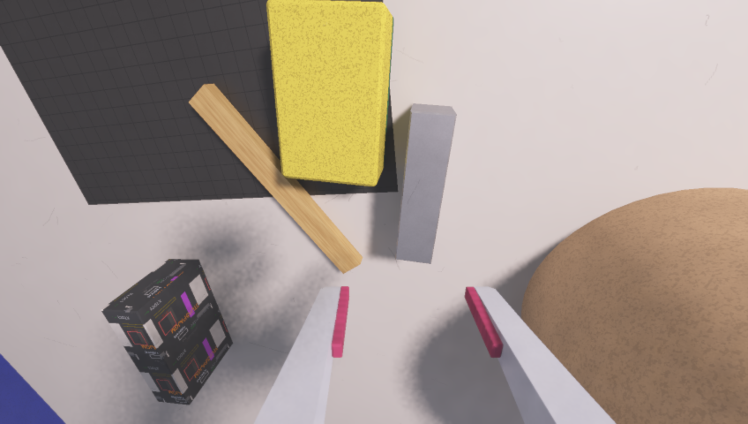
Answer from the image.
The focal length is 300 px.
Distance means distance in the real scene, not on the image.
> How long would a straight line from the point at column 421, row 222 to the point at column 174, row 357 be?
23cm
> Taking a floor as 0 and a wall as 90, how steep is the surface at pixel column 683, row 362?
90°
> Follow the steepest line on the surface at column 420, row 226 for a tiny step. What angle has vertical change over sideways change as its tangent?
0°
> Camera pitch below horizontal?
63°
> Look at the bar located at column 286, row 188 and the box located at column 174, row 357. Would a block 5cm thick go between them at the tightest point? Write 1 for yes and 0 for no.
1
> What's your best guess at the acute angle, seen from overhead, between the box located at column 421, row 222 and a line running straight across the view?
87°
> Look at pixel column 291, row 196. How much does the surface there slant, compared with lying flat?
0°
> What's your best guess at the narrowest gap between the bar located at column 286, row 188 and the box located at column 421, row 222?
4cm
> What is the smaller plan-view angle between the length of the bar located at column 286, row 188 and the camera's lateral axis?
52°
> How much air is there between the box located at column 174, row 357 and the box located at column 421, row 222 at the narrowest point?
18cm
